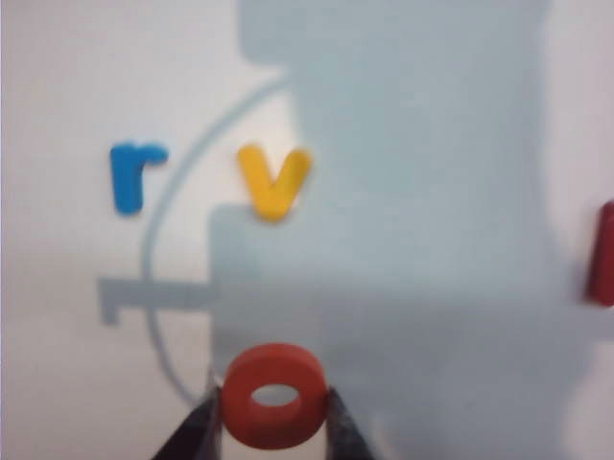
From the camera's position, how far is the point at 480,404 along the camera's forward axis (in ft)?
0.467

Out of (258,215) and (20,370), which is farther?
(20,370)

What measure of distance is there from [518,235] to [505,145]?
0.027 metres

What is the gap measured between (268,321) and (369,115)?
0.073m

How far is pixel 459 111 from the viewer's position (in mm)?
121

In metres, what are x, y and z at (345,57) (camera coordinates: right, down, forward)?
(0.009, -0.048, 0.121)

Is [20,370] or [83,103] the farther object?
[20,370]

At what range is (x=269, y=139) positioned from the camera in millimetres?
129

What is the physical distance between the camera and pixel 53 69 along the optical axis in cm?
13.3

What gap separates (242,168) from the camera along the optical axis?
0.130 meters

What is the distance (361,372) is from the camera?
145mm

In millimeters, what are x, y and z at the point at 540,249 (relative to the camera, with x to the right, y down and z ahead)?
(66, 6, 128)

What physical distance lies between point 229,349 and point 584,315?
11.2 cm

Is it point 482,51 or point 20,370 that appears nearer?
point 482,51

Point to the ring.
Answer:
[274,397]

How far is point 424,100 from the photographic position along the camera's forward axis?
122 millimetres

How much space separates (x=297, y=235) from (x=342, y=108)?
0.040 meters

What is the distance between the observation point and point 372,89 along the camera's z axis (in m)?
0.123
